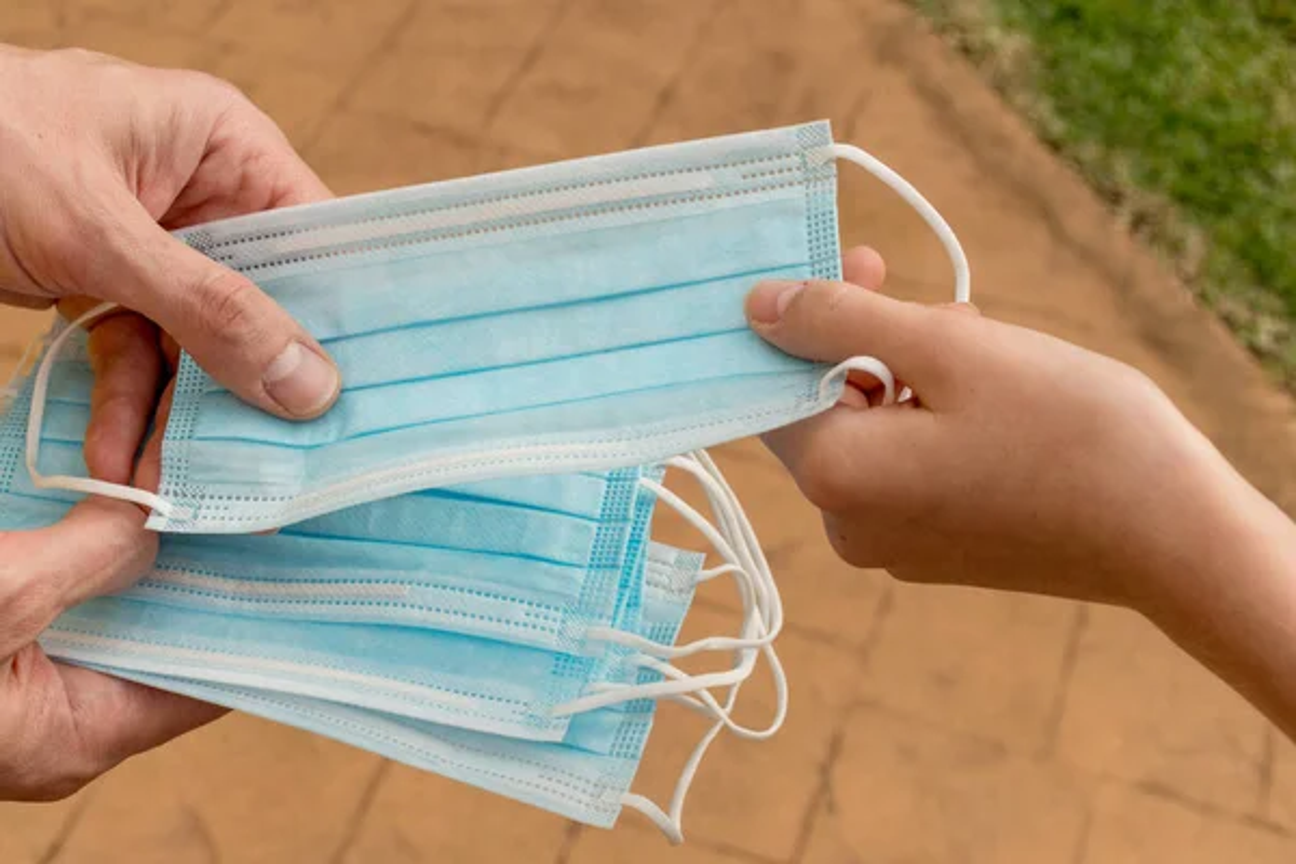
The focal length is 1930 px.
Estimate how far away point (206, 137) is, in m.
0.565
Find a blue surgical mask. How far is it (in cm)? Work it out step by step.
Position in the image: (515, 325)
Opposite edges: (35, 467), (929, 208)
Apparent span = √((929 − 35)² + (467 − 208)²) = 931 px
Real span ≈ 24.5 cm
Distance from the camera = focal length × real span / apparent span = 1930 × 24.5 / 931 = 50.8 cm
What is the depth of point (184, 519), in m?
0.518
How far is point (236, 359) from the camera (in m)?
0.509
